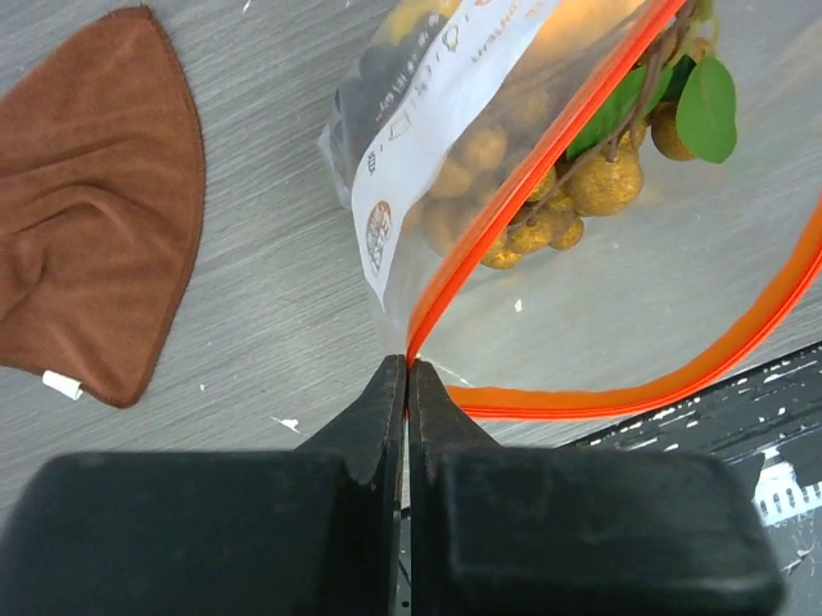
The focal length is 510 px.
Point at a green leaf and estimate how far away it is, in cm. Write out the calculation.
Position in the image: (707, 109)
Endpoints: (704, 59), (707, 159)
Size in pixels = sqrt((707 - 704)**2 + (159 - 59)**2) = 100 px
True size ~ 3.6 cm
Distance from the camera = focal length * true size / size in pixels = 510 * 3.6 / 100 = 18.4 cm
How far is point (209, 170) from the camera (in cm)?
33.9
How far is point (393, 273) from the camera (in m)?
0.172
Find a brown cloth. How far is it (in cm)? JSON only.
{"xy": [104, 166], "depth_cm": 32.7}
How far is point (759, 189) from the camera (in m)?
0.348
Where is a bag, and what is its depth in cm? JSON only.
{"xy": [703, 230], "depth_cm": 35.4}
